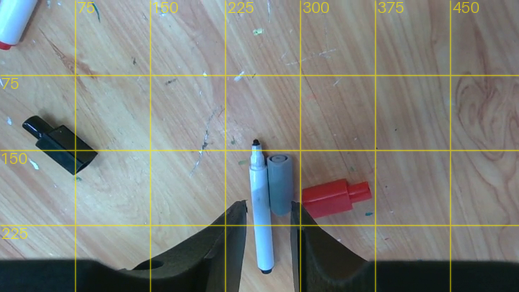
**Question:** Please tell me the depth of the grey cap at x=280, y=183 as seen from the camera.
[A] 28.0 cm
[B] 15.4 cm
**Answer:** [B]

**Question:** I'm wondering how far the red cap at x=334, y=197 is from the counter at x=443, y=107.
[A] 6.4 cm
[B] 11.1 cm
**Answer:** [A]

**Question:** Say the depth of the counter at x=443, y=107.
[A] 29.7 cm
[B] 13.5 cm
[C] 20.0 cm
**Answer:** [B]

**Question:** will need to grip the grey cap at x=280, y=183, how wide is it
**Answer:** 1.3 cm.

